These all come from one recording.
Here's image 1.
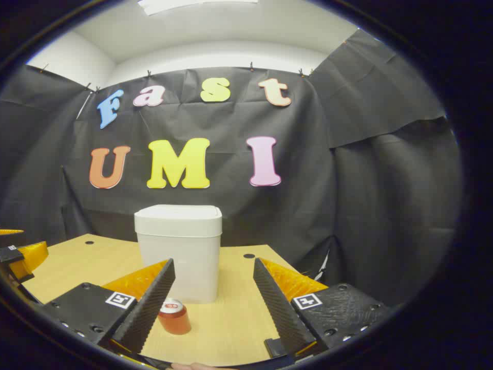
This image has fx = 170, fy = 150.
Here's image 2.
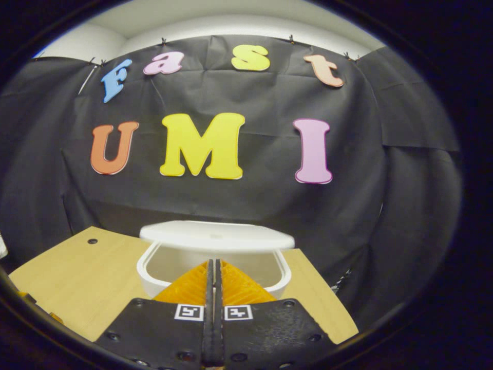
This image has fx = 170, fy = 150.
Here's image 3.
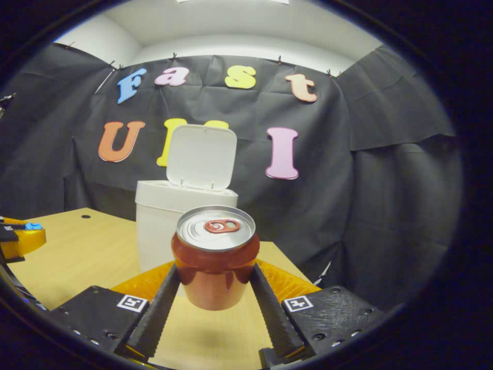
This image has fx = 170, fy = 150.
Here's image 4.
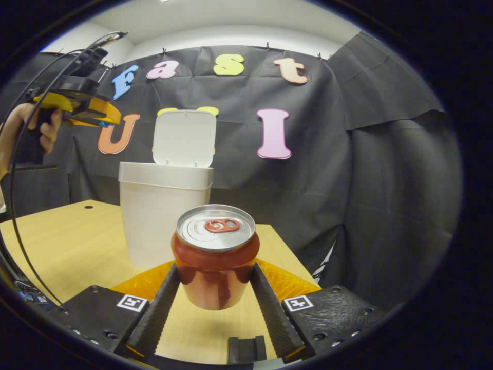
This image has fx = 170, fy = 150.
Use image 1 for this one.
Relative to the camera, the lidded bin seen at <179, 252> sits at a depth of 31.5 centimetres.
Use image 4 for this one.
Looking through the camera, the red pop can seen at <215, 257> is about 8.8 centimetres away.
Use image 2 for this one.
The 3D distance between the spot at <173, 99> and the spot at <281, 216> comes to 76.3 centimetres.
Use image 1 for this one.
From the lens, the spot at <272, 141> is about 88.1 centimetres away.
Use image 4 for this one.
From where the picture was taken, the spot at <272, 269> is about 11.7 centimetres away.
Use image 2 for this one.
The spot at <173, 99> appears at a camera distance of 60.1 centimetres.
